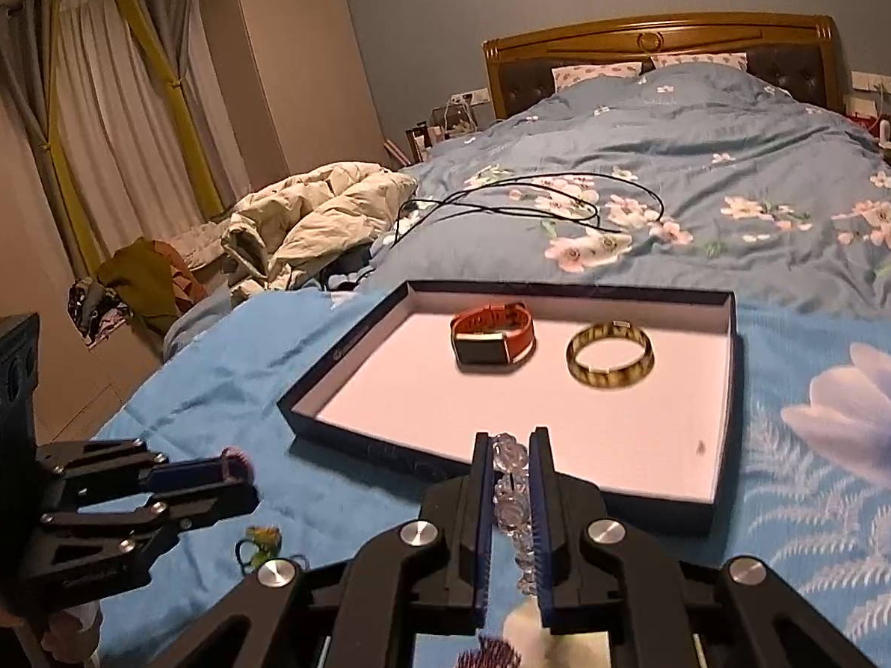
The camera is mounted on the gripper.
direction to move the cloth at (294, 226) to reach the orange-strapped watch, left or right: right
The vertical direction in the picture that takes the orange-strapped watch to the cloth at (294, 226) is up.
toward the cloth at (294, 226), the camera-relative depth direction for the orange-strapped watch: farther
